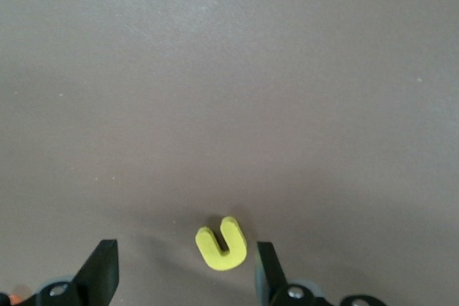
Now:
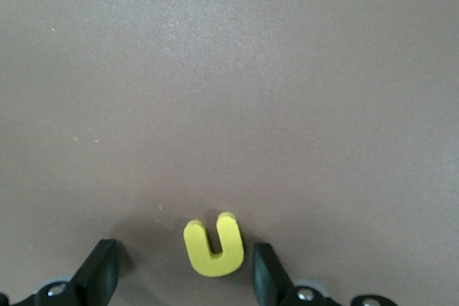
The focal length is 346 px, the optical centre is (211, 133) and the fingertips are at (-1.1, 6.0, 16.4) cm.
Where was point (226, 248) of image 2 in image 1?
[231, 246]
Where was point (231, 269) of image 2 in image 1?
[238, 264]
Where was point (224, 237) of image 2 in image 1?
[228, 237]
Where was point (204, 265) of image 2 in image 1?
[216, 261]
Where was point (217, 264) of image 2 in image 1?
[226, 260]
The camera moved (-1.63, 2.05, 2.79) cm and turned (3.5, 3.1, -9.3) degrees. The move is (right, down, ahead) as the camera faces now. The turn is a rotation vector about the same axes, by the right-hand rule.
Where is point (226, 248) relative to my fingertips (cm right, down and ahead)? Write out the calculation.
Match in image 1: (231, 246)
Lens distortion: small
Without the rotation = (231, 246) rotated by (-3.5, -3.1, 9.3) degrees = (192, 270)
Parallax in x = 192 - 226 = -34 px
Pixels from centre = 192 - 211 = -19 px
Depth = (focal length * move right - pixels from centre * move ahead) / parallax = (346 * (-1.63) - (-19) * 2.79) / (-34) = (-563.98 - (-53.01)) / (-34) = -510.97 / (-34) = 15.0 cm
Right of the camera = (x - centre x) * depth / focal length = (226 - 211) * 15.0 / 346 = 0.7 cm
Down from the camera = (y - centre y) * depth / focal length = (248 - 133) * 15.0 / 346 = 5.0 cm
Offset = (right, down, depth) - fingertips = (0.7, 5.0, 15.0) - (-1.1, 6.0, 16.4) = (1.8, -1.0, -1.4) cm
If I closed now, would that point be between the fingertips? maybe
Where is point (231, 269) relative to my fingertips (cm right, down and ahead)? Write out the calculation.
Match in image 1: (238, 264)
Lens distortion: small
Without the rotation = (238, 264) rotated by (-3.5, -3.1, 9.3) degrees = (196, 290)
Parallax in x = 196 - 231 = -35 px
Pixels from centre = 196 - 211 = -15 px
Depth = (focal length * move right - pixels from centre * move ahead) / parallax = (346 * (-1.63) - (-15) * 2.79) / (-35) = (-563.98 - (-41.85)) / (-35) = -522.13 / (-35) = 14.9 cm
Right of the camera = (x - centre x) * depth / focal length = (231 - 211) * 14.9 / 346 = 0.9 cm
Down from the camera = (y - centre y) * depth / focal length = (269 - 133) * 14.9 / 346 = 5.9 cm
Offset = (right, down, depth) - fingertips = (0.9, 5.9, 14.9) - (-1.1, 6.0, 16.4) = (2.0, -0.1, -1.5) cm
If I closed now, would that point be between the fingertips? yes
